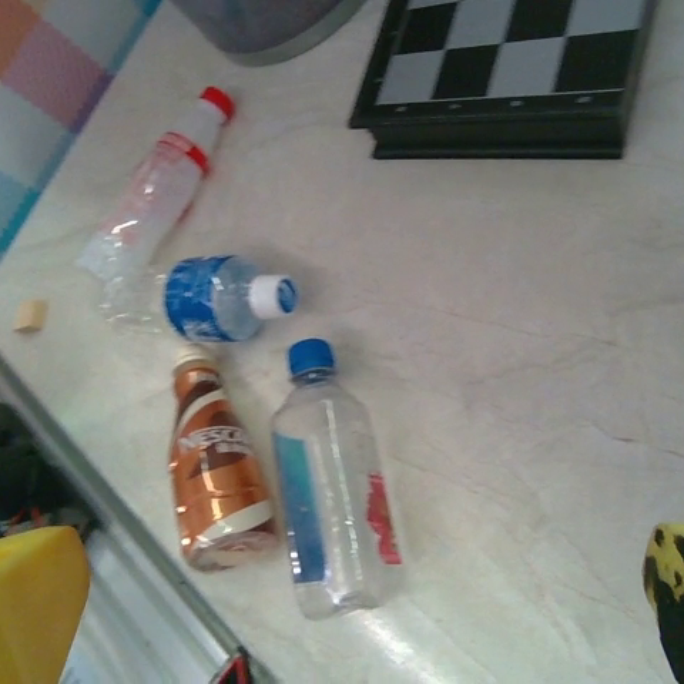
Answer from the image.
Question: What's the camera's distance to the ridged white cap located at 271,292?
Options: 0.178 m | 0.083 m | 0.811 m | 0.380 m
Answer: 0.380 m

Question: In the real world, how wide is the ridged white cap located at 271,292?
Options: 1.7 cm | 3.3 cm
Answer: 3.3 cm

